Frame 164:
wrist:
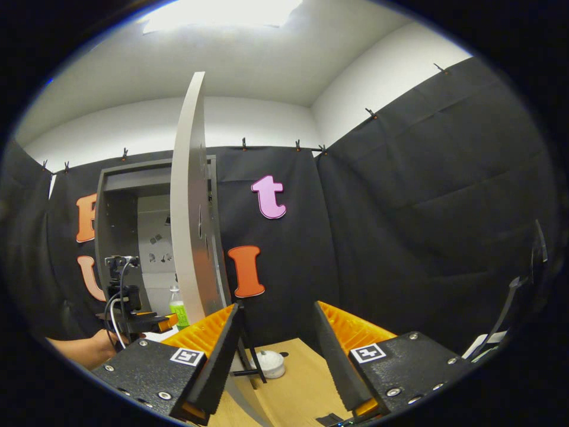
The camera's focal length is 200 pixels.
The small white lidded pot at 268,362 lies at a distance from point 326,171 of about 1223 mm.
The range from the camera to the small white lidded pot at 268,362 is 480 mm.
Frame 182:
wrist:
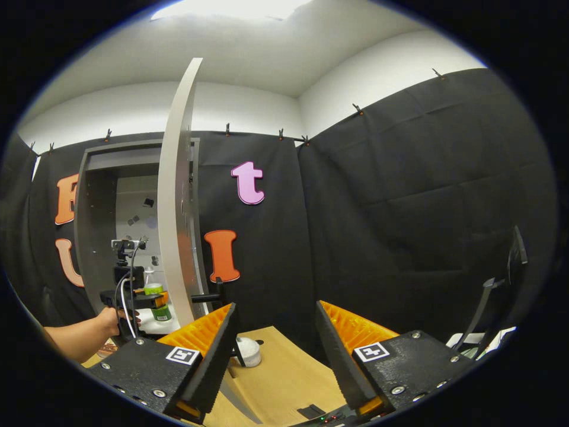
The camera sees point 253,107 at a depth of 1653 mm.
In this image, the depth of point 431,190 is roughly 621 mm.
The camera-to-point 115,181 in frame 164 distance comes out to 407 mm.
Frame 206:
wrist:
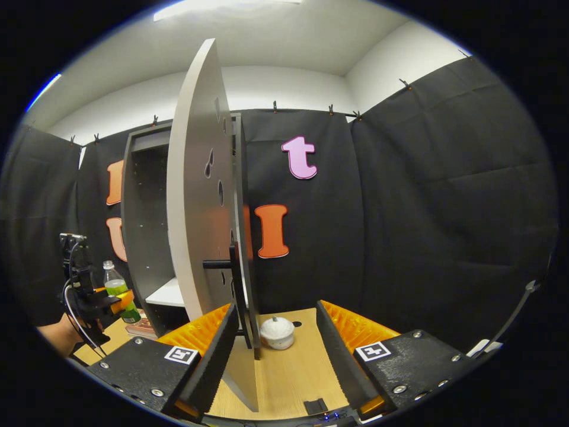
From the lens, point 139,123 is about 1102 mm away.
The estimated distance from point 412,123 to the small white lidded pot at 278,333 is 1183 mm.
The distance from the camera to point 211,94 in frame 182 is 1447 mm.
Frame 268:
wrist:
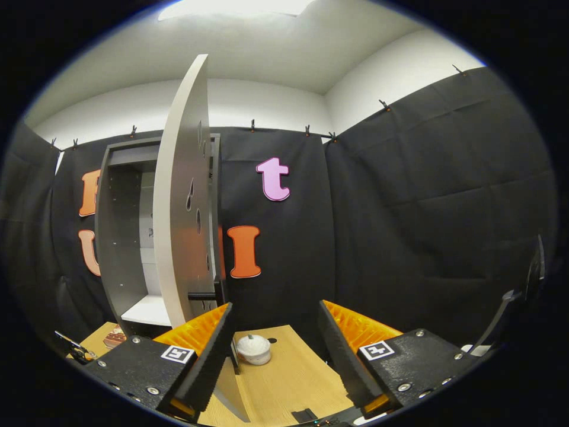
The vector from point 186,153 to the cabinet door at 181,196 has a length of 59 mm.
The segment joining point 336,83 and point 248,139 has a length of 1535 mm.
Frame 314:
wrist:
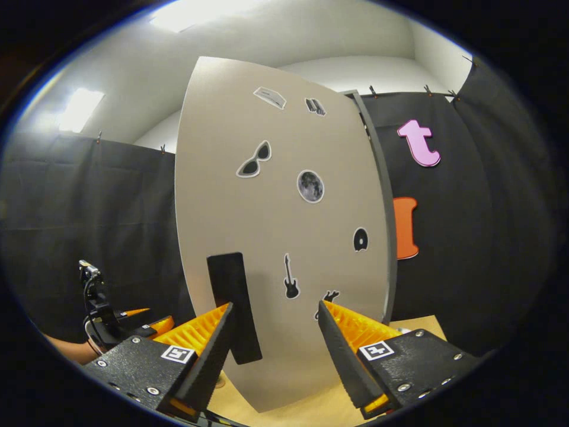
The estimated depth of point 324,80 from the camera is 1247 mm.
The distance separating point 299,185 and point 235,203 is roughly 86 mm.
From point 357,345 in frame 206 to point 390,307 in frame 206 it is 986 mm.
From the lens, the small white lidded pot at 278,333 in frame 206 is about 556 mm away.
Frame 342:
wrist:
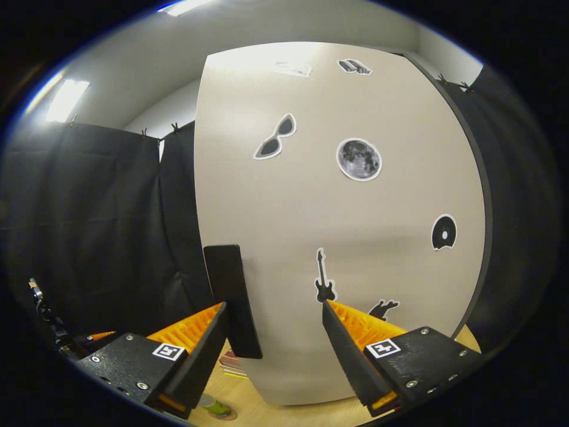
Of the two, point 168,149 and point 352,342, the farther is point 168,149.
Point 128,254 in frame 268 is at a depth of 545 mm.
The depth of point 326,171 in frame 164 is 1215 mm.
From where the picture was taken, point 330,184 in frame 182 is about 1070 mm away.
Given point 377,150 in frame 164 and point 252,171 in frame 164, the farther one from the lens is point 252,171 in frame 164.
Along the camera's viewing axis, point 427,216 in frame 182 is 636 mm out.
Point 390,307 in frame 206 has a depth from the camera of 772 mm.
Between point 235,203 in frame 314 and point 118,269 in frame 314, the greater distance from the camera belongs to point 118,269 in frame 314.
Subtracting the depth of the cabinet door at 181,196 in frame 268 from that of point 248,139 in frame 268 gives 834 mm.
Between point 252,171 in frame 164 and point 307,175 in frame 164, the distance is 347 mm.
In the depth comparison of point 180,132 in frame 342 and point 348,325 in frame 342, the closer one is point 348,325 in frame 342.
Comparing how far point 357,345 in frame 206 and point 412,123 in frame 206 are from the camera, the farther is point 412,123 in frame 206.
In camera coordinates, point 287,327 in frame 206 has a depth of 580 mm.
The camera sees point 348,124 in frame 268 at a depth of 1503 mm.
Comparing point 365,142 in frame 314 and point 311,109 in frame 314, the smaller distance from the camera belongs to point 311,109 in frame 314.
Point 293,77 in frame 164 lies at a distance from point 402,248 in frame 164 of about 1991 mm.
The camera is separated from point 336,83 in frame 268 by 1610 mm.
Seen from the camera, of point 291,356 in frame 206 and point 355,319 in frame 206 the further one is point 291,356 in frame 206.
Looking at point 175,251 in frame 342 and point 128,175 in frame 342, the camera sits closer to point 128,175 in frame 342.
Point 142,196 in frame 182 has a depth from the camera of 645 mm.
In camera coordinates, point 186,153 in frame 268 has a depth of 187 mm.
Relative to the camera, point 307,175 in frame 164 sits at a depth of 1169 mm.
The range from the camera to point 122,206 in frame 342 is 665 mm.
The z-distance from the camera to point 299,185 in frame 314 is 229 mm.
